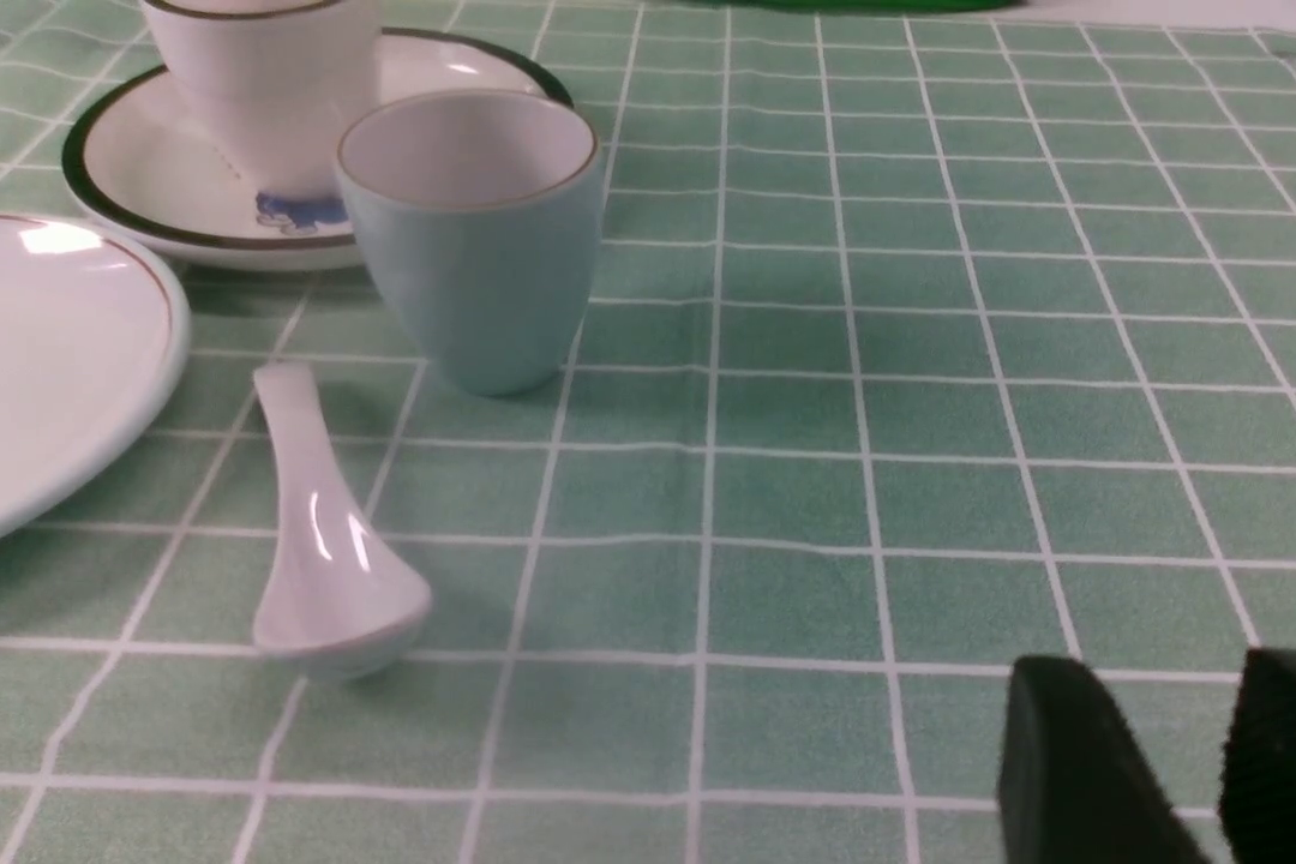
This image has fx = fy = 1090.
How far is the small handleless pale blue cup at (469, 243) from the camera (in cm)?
33.8
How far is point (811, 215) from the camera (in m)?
0.44
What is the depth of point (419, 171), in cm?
33.4
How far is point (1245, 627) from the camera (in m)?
0.29
